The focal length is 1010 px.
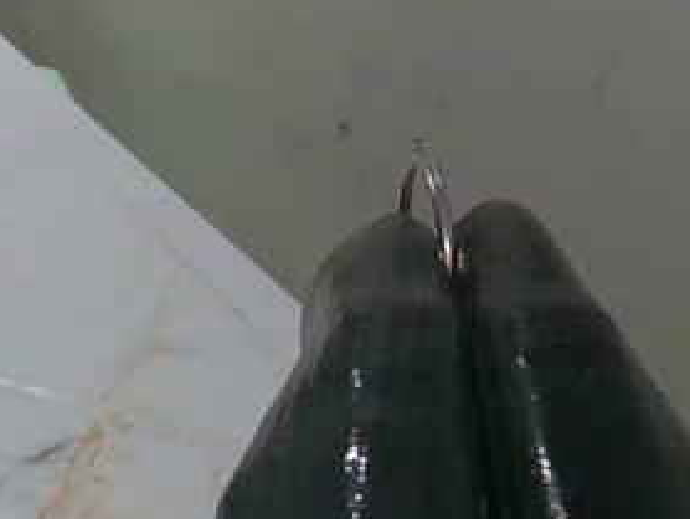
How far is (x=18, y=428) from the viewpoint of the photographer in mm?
328

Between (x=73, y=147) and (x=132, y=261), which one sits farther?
(x=73, y=147)

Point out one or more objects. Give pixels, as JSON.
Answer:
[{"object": "key ring", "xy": [425, 192]}]

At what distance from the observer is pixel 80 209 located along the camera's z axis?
0.474m

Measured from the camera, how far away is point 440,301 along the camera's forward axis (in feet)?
0.262

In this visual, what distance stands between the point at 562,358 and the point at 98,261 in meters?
0.379

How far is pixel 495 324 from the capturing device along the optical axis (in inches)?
2.99

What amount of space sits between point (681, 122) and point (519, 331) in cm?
48.8

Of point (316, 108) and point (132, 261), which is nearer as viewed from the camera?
point (132, 261)

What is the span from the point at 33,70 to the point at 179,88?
30.5 centimetres

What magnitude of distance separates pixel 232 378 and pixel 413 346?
291 millimetres

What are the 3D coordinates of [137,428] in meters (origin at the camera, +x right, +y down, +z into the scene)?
(-0.067, 0.054, 0.331)

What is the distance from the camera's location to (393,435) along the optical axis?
2.53 inches

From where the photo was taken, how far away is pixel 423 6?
0.678 metres

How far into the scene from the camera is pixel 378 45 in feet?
2.404

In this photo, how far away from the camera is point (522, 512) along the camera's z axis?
0.064 metres

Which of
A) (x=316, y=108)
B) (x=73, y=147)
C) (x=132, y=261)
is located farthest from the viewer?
(x=316, y=108)

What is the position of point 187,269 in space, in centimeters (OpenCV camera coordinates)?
(-6.7, 0.3, 42.6)
